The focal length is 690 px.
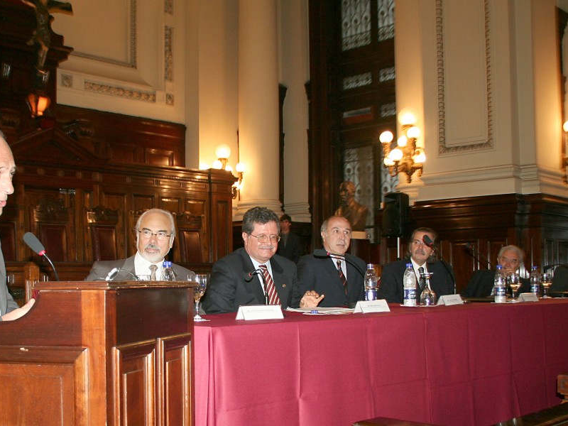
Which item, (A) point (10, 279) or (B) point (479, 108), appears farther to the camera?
(B) point (479, 108)

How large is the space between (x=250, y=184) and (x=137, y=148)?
1.88 m

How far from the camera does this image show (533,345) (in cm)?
377

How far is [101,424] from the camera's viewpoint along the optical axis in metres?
1.47

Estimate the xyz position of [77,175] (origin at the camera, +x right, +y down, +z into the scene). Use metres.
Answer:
(-2.59, -0.47, 8.55)

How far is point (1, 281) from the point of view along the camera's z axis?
6.90 ft

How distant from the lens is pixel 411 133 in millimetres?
8490

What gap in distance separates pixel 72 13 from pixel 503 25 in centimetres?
589

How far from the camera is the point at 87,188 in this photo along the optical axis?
28.4ft

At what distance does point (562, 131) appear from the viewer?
8.23 m

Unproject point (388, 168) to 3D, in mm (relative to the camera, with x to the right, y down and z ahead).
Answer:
(1331, -565, 8894)

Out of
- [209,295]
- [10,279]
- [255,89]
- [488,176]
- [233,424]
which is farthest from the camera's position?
[255,89]

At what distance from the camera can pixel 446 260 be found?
305 inches

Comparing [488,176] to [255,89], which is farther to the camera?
[255,89]

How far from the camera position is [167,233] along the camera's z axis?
401cm

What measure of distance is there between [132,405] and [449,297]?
264 centimetres

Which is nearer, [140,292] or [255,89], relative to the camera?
[140,292]

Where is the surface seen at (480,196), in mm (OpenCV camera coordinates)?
(2110, -180, 7566)

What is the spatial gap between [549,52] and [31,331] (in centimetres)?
761

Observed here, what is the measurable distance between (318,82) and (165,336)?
10009 mm

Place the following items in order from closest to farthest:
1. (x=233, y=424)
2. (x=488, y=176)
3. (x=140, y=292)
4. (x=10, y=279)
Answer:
(x=140, y=292) < (x=233, y=424) < (x=10, y=279) < (x=488, y=176)

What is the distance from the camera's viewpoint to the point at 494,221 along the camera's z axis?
747 centimetres

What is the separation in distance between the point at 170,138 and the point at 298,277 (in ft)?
23.6
